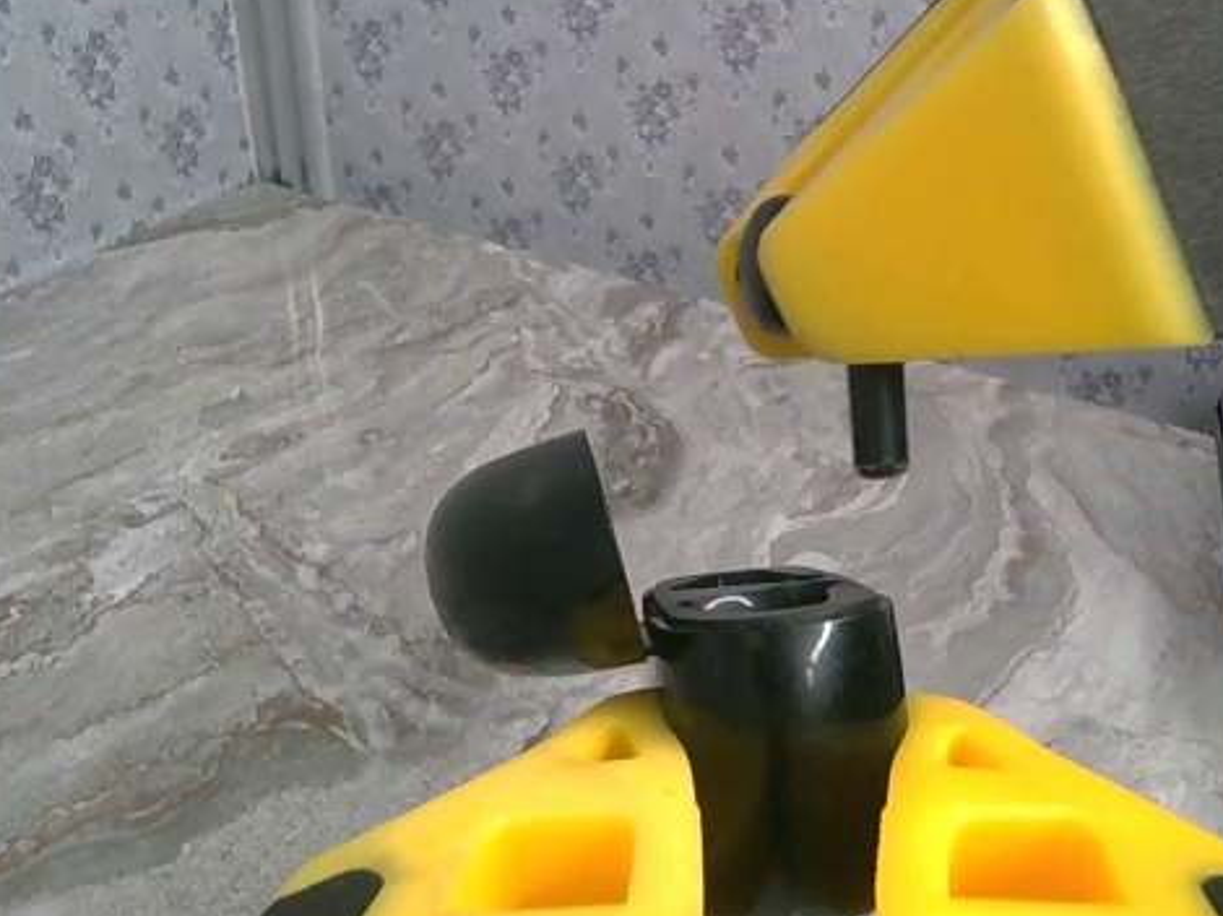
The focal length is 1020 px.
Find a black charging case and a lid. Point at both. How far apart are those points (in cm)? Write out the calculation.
Black charging case: pixel (766, 672), depth ≈ 8.0 cm
Lid: pixel (532, 547), depth ≈ 9.1 cm
Offset across the image ≈ 2.2 cm
Depth offset = 9.1 − 8.0 = 1.1 cm
Total distance = √(offset across the image² + depth offset²) = √(2.2² + 1.1²) = 2.5 cm
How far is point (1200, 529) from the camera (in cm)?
54.9
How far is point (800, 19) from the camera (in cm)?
65.0
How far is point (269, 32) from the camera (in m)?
0.751
